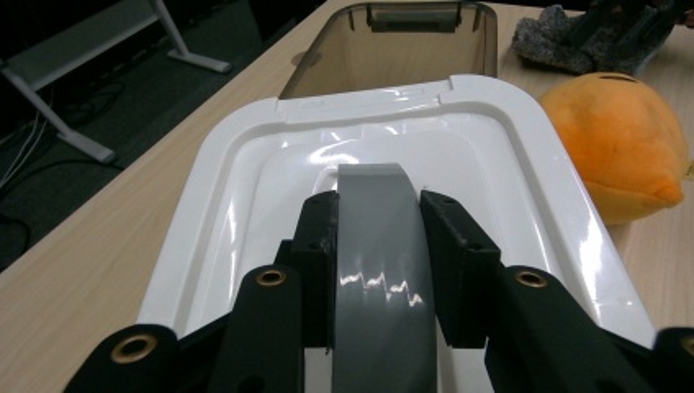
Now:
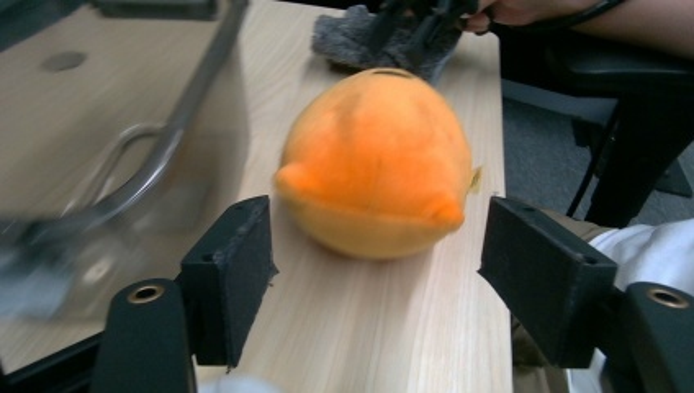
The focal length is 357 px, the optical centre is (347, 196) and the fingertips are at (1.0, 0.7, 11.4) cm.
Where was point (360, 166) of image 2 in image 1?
[598, 150]
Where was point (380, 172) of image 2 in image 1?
[614, 156]
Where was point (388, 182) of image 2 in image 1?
[620, 164]
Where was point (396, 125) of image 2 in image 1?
[630, 121]
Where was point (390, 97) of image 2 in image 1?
[623, 99]
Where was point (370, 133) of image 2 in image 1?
[608, 126]
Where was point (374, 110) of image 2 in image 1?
[609, 109]
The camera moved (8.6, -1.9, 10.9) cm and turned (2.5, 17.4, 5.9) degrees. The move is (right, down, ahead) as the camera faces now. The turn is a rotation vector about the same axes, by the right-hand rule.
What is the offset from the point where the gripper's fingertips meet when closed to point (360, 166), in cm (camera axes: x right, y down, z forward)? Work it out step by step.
Same point in image 1: (598, 150)
Lens distortion: small
Corrected for the turn = (598, 150) rotated by (-2.5, -17.4, -5.9) degrees = (456, 154)
Disparity in x = 456 - 360 = 96 px
Pixels from centre = 456 - 347 = 109 px
Depth = (focal length * move right - pixels from centre * move ahead) / disparity = (357 * 8.6 - 109 * 10.9) / 96 = (3070.2 - 1188.1) / 96 = 1882.1 / 96 = 19.6 cm
Right of the camera = (x - centre x) * depth / focal length = (360 - 347) * 19.6 / 357 = 0.7 cm
Down from the camera = (y - centre y) * depth / focal length = (166 - 196) * 19.6 / 357 = -1.6 cm
From the fingertips = (right, down, depth) - fingertips = (0.7, -1.6, 19.6) - (1.0, 0.7, 11.4) = (-0.3, -2.3, 8.2) cm
If I closed now, would that point be between the fingertips? no
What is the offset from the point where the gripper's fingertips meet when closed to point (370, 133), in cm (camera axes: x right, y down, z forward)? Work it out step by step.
Same point in image 1: (608, 126)
Lens distortion: small
Corrected for the turn = (608, 126) rotated by (-2.5, -17.4, -5.9) degrees = (461, 134)
Disparity in x = 461 - 370 = 91 px
Pixels from centre = 461 - 347 = 114 px
Depth = (focal length * move right - pixels from centre * move ahead) / disparity = (357 * 8.6 - 114 * 10.9) / 91 = (3070.2 - 1242.6) / 91 = 1827.6 / 91 = 20.1 cm
Right of the camera = (x - centre x) * depth / focal length = (370 - 347) * 20.1 / 357 = 1.3 cm
Down from the camera = (y - centre y) * depth / focal length = (133 - 196) * 20.1 / 357 = -3.5 cm
From the fingertips = (right, down, depth) - fingertips = (1.3, -3.5, 20.1) - (1.0, 0.7, 11.4) = (0.3, -4.2, 8.7) cm
If I closed now, would that point be between the fingertips? no
